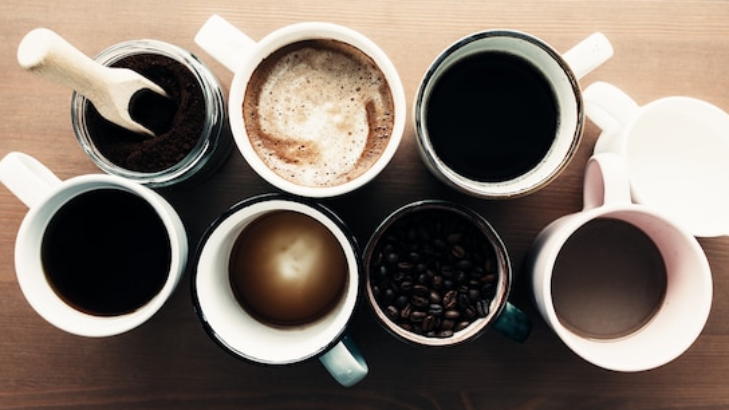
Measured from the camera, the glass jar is 41.0 cm away.
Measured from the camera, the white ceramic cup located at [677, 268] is 42.2 cm away.
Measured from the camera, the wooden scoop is 36.6 cm away.
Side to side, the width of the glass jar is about 7.7 cm.
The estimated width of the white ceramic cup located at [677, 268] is 8.6 cm.
